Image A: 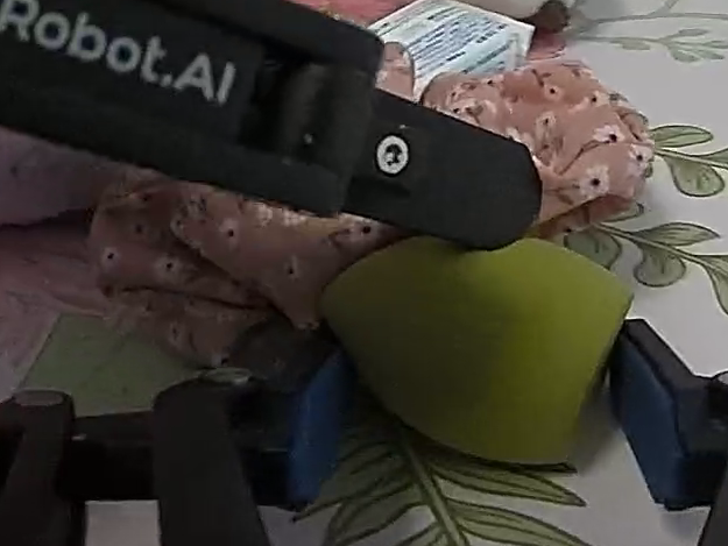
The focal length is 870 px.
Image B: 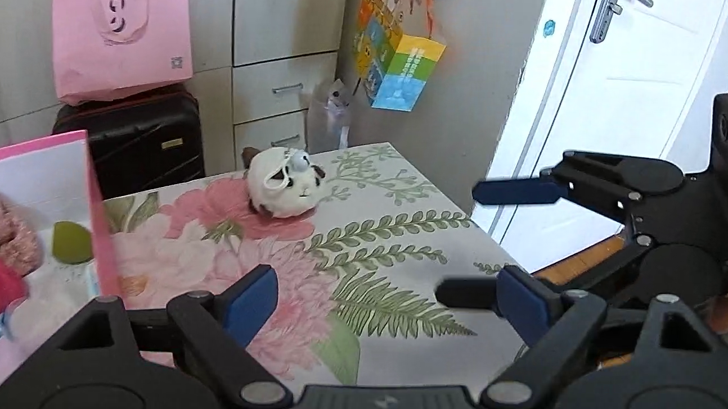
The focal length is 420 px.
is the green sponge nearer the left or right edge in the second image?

left

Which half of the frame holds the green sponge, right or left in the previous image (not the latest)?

right

